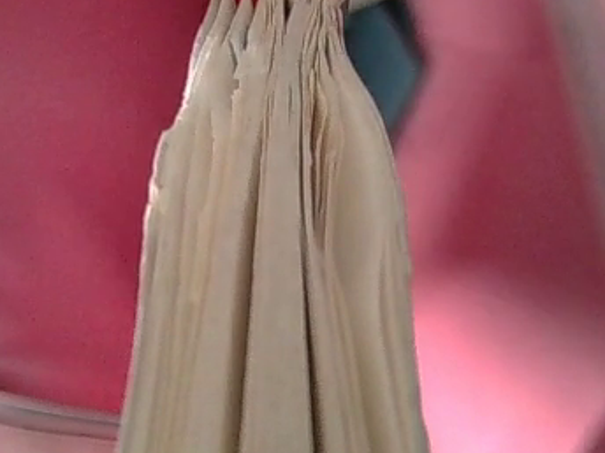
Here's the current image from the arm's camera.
(1) What's the distance to pixel 227,290 from the camera position (centimetres)? Leave out the unit.
Solution: 7.1
(2) Give the depth of pixel 345,285 relative to the camera. Give it in centimetres. Leave out the unit.
Solution: 7.5
(3) distance camera pixel 347,297
Give it in centimetres. Leave out the unit.
Solution: 7.4
(4) Estimate, in the real 3D scene, the distance from pixel 294,443 to pixel 345,285. Give it in centimetres. Leave out the unit.
Solution: 1.9
